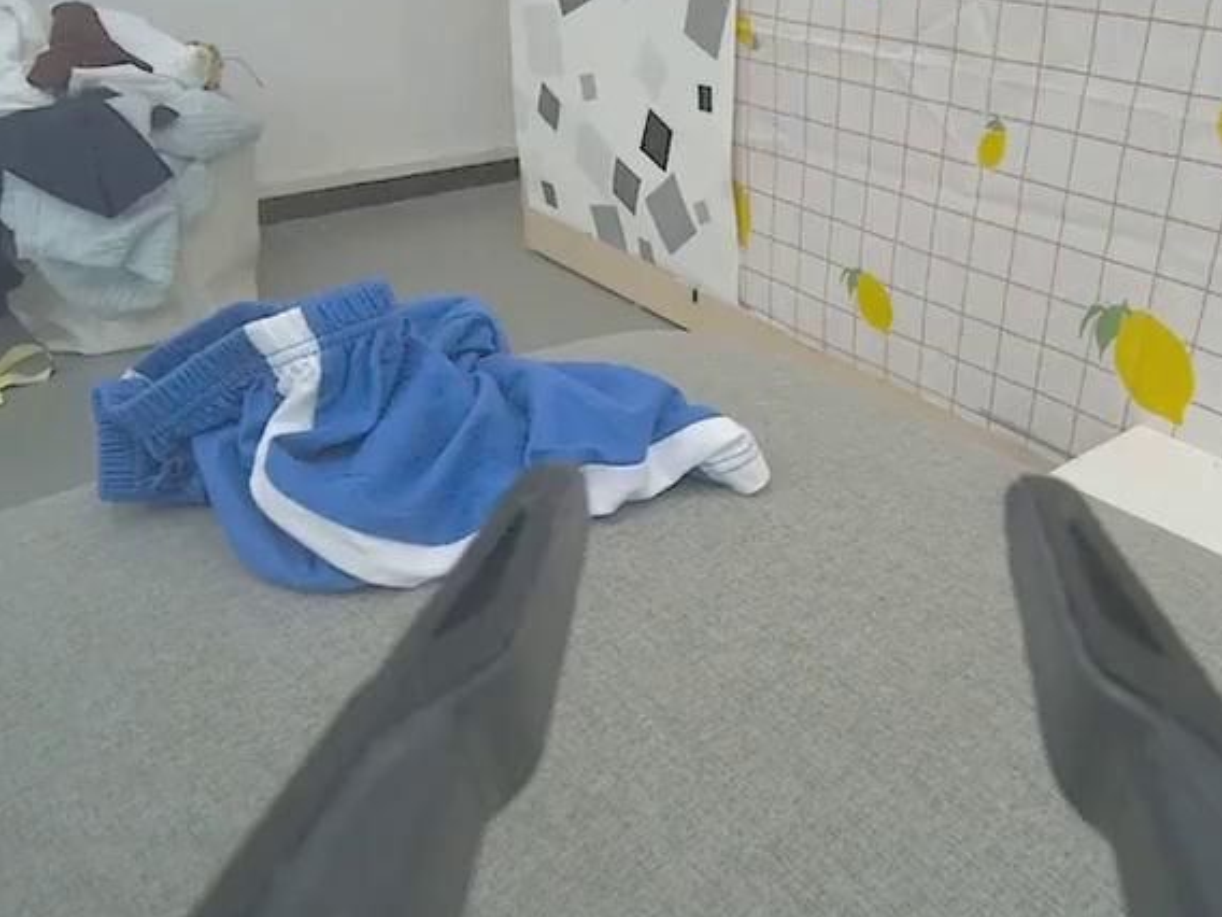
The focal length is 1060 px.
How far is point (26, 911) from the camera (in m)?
0.255
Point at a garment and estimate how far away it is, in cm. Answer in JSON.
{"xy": [338, 412], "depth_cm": 38.5}
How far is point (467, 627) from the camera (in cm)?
8.6
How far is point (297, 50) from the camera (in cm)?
179.3
